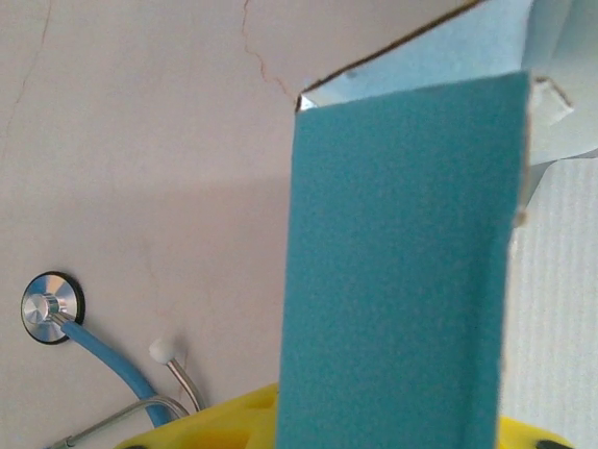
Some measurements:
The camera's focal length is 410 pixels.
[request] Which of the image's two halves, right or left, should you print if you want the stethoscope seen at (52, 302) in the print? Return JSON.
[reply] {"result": "left"}
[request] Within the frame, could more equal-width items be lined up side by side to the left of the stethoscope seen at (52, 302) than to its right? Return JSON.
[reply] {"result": "no"}
